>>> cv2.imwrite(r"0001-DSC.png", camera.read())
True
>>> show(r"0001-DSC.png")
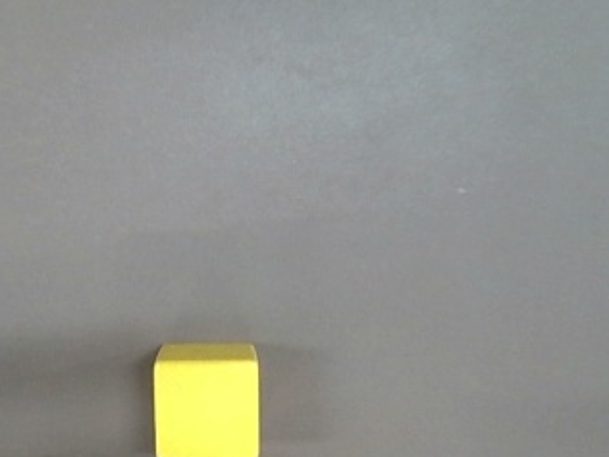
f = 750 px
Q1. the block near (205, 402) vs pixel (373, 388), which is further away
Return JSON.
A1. {"result": "pixel (373, 388)"}

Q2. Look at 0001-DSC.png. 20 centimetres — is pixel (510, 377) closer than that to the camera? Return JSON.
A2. {"result": false}

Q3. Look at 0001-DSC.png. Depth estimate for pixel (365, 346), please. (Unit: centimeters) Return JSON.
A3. {"result_cm": 39.9}

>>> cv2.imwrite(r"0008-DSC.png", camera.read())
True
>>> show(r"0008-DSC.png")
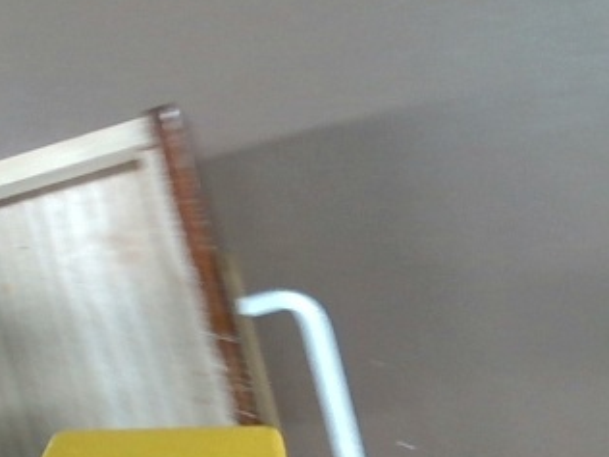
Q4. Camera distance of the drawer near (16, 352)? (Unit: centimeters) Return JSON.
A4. {"result_cm": 27.6}

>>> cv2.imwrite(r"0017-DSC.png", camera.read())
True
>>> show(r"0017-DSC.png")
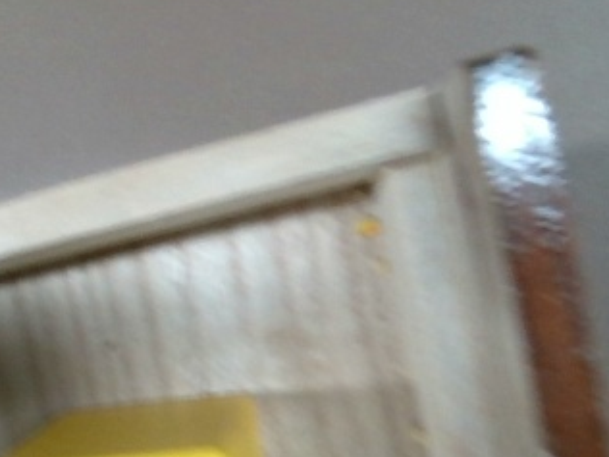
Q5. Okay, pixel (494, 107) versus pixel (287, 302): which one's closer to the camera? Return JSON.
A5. {"result": "pixel (494, 107)"}

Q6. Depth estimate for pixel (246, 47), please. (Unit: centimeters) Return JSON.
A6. {"result_cm": 31.0}

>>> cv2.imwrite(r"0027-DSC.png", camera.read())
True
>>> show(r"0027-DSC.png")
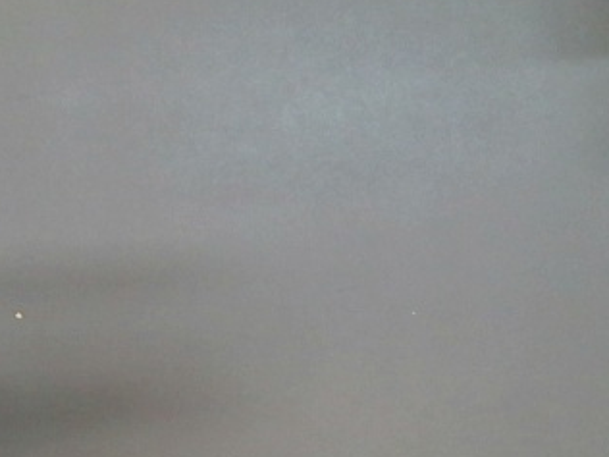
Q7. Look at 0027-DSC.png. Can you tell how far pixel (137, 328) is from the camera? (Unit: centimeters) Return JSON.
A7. {"result_cm": 58.1}

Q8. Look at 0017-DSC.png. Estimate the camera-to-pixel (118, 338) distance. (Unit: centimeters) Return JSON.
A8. {"result_cm": 16.8}

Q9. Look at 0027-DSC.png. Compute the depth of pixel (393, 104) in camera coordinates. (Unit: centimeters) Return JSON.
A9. {"result_cm": 59.0}

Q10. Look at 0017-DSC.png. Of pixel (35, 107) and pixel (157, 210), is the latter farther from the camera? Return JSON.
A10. {"result": false}

